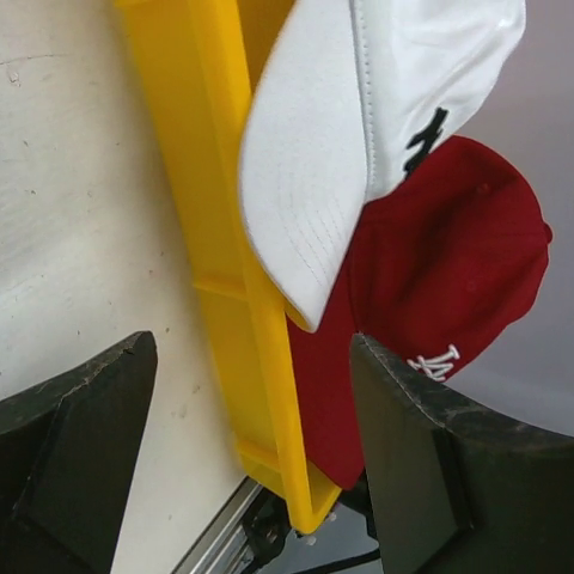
In the camera image, which side of the red cap @ (439,275), left or right, is the one nearer the gripper?
left

Would denying that the red cap @ (439,275) is to the left of the white brim @ (301,203) be a mistake?
no

Leaving out the nearer of the red cap @ (439,275) and the white brim @ (301,203) to the camera, is the red cap @ (439,275) the one left?
yes

